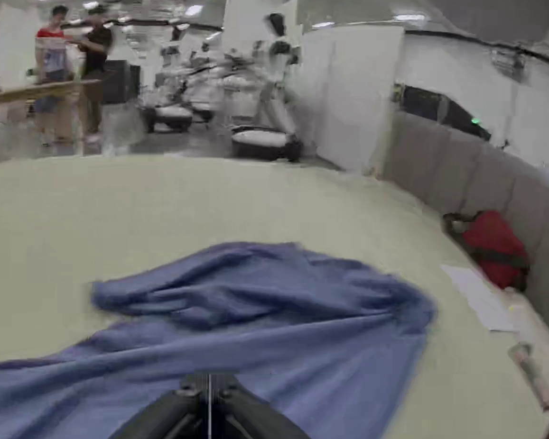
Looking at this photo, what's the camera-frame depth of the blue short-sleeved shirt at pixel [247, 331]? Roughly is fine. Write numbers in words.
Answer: two hundred eighty-five millimetres
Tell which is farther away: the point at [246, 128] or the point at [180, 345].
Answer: the point at [246, 128]
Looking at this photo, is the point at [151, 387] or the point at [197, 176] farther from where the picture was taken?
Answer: the point at [197, 176]
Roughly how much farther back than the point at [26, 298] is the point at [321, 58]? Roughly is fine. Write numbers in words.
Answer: two thousand nine hundred ninety-five millimetres
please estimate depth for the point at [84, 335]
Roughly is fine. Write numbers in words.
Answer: two hundred twenty-three millimetres
